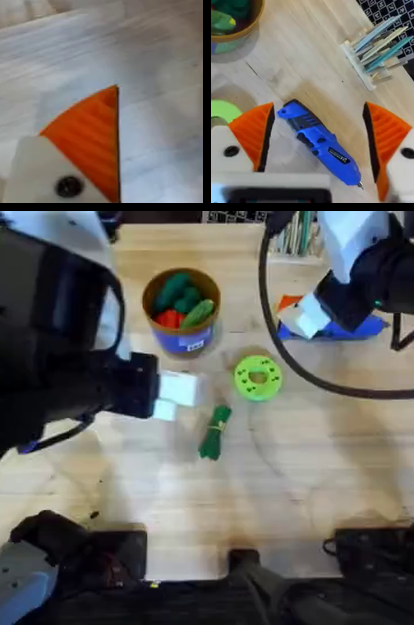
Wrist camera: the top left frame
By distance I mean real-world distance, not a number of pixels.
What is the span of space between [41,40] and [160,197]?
0.579 feet

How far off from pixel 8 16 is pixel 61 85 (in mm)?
74

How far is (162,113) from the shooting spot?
0.338 m

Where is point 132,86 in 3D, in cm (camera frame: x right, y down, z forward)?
(2.8, -1.4, 33.5)

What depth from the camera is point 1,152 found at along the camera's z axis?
0.319 m

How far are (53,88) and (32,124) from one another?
0.036 m

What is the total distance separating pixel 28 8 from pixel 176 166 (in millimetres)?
194

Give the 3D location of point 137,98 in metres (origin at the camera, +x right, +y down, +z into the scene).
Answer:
(0.032, -0.003, 0.335)

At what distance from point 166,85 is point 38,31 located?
4.91 inches

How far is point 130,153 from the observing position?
33.3 cm

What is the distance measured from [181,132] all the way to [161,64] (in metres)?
0.065

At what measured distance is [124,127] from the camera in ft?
1.091

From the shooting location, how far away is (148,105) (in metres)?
0.336

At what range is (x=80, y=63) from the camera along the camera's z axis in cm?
33.0

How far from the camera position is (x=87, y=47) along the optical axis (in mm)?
332

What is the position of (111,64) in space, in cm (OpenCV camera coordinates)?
(0.9, -3.3, 33.4)

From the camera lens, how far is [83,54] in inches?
13.04

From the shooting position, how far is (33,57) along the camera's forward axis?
32.7 centimetres
